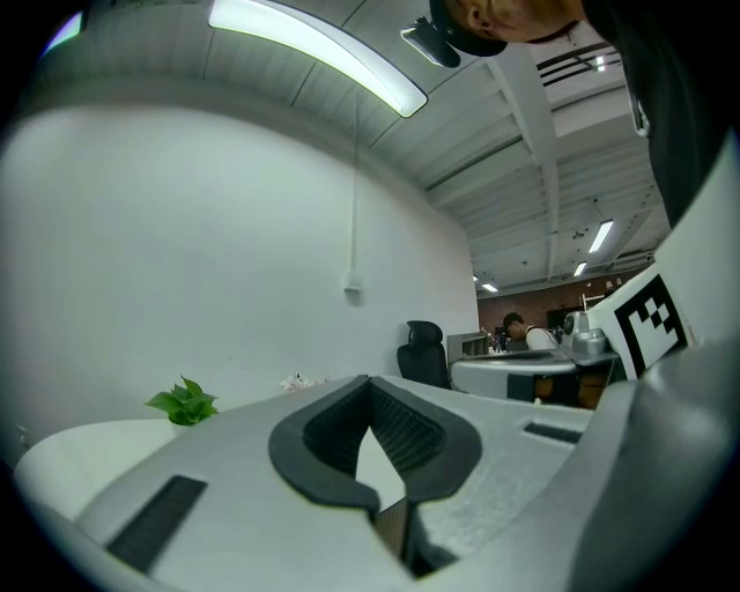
camera to pixel (327,191) distance pls
Answer in m.
=> 0.92
Given pixel (250,190) and pixel (475,256), return the one farther from the camera.
=> pixel (475,256)
In this picture, how far from the camera is pixel (392,174)? Answer in m.
=> 1.42
How far off is pixel (424,207) from whoever took this picture? Answer in m.
=> 1.66
Estimate the camera's range to pixel (488,254). Answer in m.
=> 3.01
What is the distance between the camera and pixel (437,155)? Answer in m.
=> 1.33
How far would I have to move to get from pixel (437,155) to pixel (424,207) in a straight line? Answer in m.
=> 0.53
Measure the straight-line distance from pixel (250,190) to pixel (327,191). Answer in m.
=> 0.43
